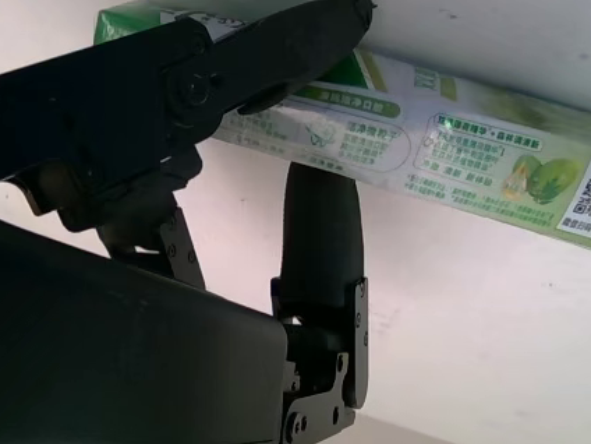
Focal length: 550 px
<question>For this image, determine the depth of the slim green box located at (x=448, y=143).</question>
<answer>134 millimetres</answer>
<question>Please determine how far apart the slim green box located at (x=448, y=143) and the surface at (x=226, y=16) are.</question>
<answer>78 millimetres</answer>
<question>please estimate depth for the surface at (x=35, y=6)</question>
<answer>178 millimetres</answer>
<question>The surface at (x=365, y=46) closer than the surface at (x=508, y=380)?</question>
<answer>yes</answer>
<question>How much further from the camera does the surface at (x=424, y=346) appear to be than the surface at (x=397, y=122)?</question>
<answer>214 millimetres</answer>
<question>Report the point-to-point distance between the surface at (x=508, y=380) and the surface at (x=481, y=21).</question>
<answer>271 millimetres</answer>
